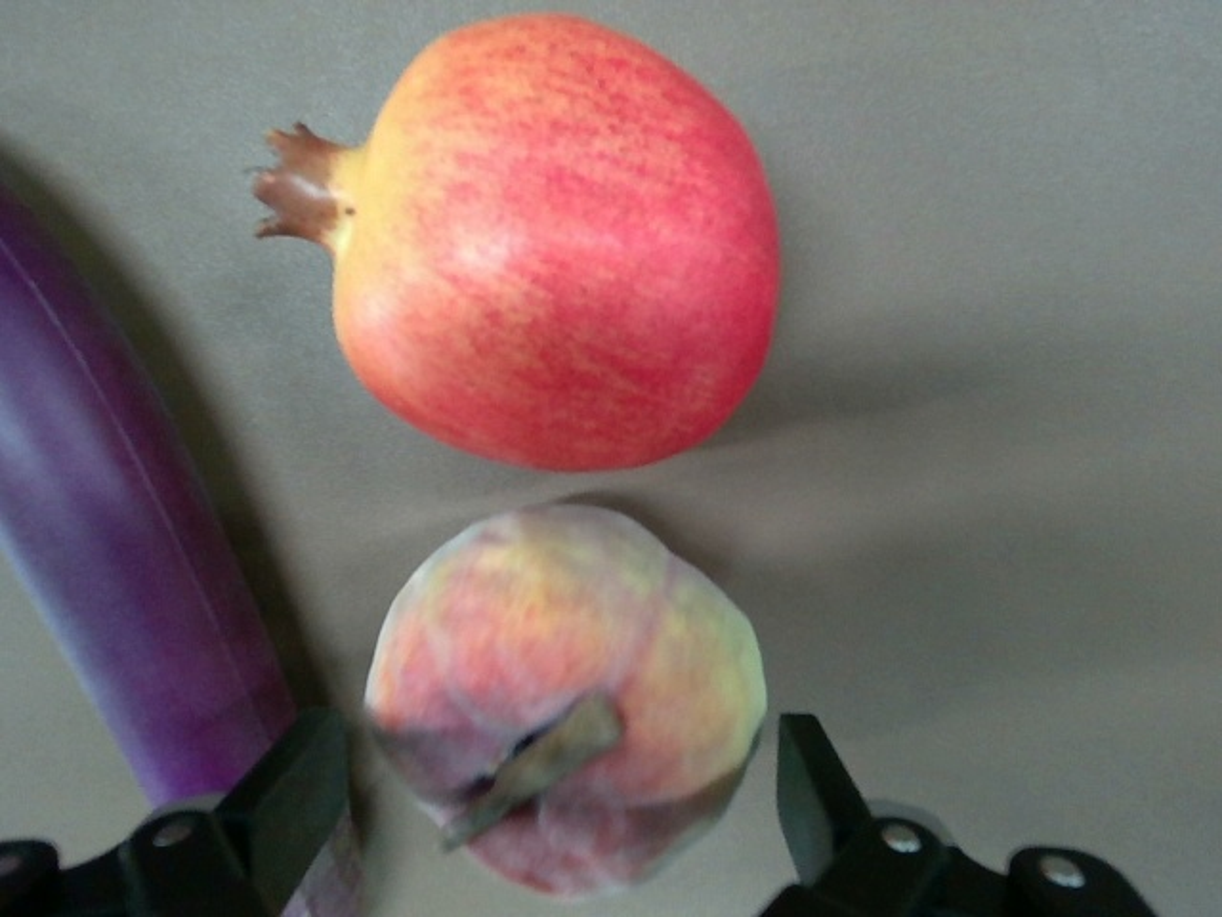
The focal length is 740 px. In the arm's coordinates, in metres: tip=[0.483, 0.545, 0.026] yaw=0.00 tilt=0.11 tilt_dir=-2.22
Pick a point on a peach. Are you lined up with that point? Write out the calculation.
Peach: pixel (566, 725)
Spot straight below the gripper: (567, 730)
Gap right in the picture ≈ 0.004 m
Gap up in the picture ≈ 0.019 m
Picture right, in the arm's axes = (cos(yaw), sin(yaw)) = (cos(0.00), sin(0.00)) = (1.000, 0.000)
Picture up, in the arm's axes = (-sin(yaw), cos(yaw)) = (0.000, 1.000)
Move = gap right × picture right + gap up × picture up = 0.004 × (1.000, 0.000) + 0.019 × (0.000, 1.000) = (0.004, 0.019) m
Target = tip + move = (0.483, 0.545) + (0.004, 0.019) = (0.487, 0.564) m
Length of the move = √(0.004² + 0.019²) = 0.019 m
Lined up (within 0.02 m)? 0.019 < 0.02, so yes
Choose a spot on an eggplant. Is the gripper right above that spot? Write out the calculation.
Eggplant: pixel (115, 554)
Spot straight below the gripper: (567, 730)
Gap right in the picture ≈ -0.096 m
Gap up in the picture ≈ 0.041 m
Picture right, in the arm's axes = (cos(yaw), sin(yaw)) = (cos(0.00), sin(0.00)) = (1.000, 0.000)
Picture up, in the arm's axes = (-sin(yaw), cos(yaw)) = (0.000, 1.000)
Move = gap right × picture right + gap up × picture up = -0.096 × (1.000, 0.000) + 0.041 × (0.000, 1.000) = (-0.096, 0.041) m
Target = tip + move = (0.483, 0.545) + (-0.096, 0.041) = (0.387, 0.586) m
Length of the move = √((-0.096)² + 0.041²) = 0.104 m
Lined up (within 0.02 m)? 0.104 ≥ 0.02, so no
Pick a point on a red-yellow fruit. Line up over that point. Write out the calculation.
Red-yellow fruit: pixel (554, 241)
Spot straight below the gripper: (567, 730)
Gap right in the picture ≈ 0.006 m
Gap up in the picture ≈ 0.100 m
Picture right, in the arm's axes = (cos(yaw), sin(yaw)) = (cos(0.00), sin(0.00)) = (1.000, 0.000)
Picture up, in the arm's axes = (-sin(yaw), cos(yaw)) = (0.000, 1.000)
Move = gap right × picture right + gap up × picture up = 0.006 × (1.000, 0.000) + 0.100 × (0.000, 1.000) = (0.006, 0.100) m
Target = tip + move = (0.483, 0.545) + (0.006, 0.100) = (0.489, 0.645) m
Length of the move = √(0.006² + 0.100²) = 0.100 m
Lined up before moving (within 0.02 m)? 0.100 ≥ 0.02, so no
